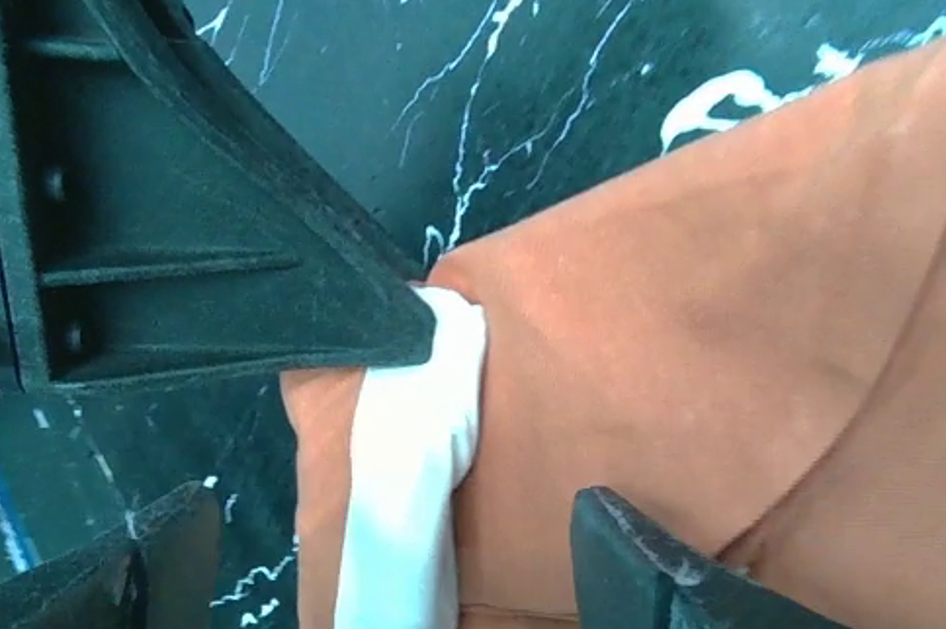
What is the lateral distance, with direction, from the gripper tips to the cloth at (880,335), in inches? Laterally, the cloth at (880,335) lies away from the gripper tips by 3.0 in to the right.
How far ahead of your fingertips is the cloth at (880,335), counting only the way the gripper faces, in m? Counting only the direction the gripper points, the cloth at (880,335) is ahead of the jaw tips by 0.009 m.
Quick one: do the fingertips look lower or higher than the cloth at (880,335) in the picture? In the picture, the fingertips appear lower than the cloth at (880,335).
